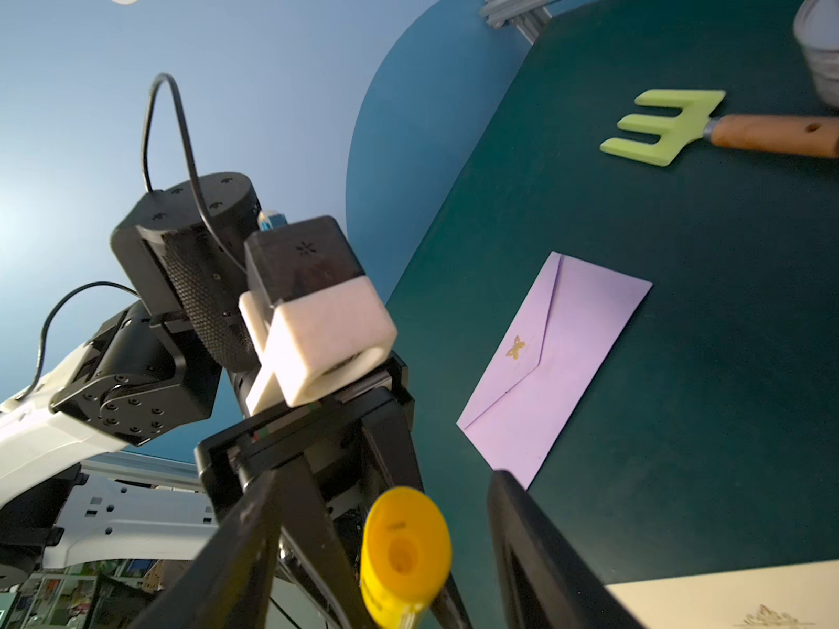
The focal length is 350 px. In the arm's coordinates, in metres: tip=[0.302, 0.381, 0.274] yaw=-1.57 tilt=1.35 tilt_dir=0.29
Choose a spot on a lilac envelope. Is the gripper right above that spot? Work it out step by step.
Lilac envelope: at (582, 300)
Where the gripper would land: (730, 580)
Offset right in the picture ≈ -0.003 m
Offset up in the picture ≈ 0.210 m
Picture right, in the arm's axes = (cos(yaw), sin(yaw)) = (cos(-1.57), sin(-1.57)) = (0.001, -1.000)
Picture up, in the arm's axes = (-sin(yaw), cos(yaw)) = (1.000, 0.001)
Move = offset right · picture right + offset up · picture up = -0.003 · (0.001, -1.000) + 0.210 · (1.000, 0.001) = (0.210, 0.003) m
Target = tip + move = (0.302, 0.381) + (0.210, 0.003) = (0.512, 0.384) m
Length of the move = √(0.210² + 0.003²) = 0.210 m
Lined up (within 0.02 m)? 0.210 ≥ 0.02, so no
